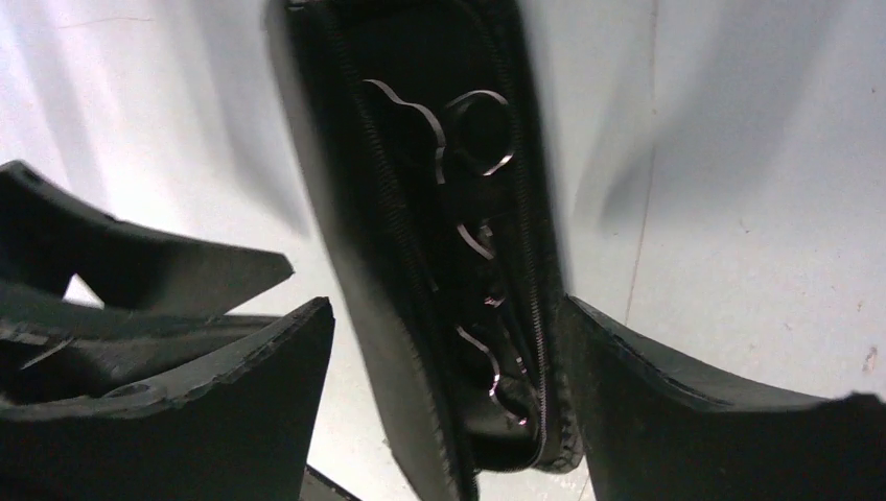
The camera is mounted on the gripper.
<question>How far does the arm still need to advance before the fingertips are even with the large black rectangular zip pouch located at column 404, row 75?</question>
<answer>~2.9 inches</answer>
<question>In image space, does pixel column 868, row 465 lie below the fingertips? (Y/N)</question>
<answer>Y</answer>
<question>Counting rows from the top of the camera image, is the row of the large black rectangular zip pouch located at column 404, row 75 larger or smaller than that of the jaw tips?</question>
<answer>smaller</answer>
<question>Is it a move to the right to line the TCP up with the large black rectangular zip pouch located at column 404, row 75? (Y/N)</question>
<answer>N</answer>
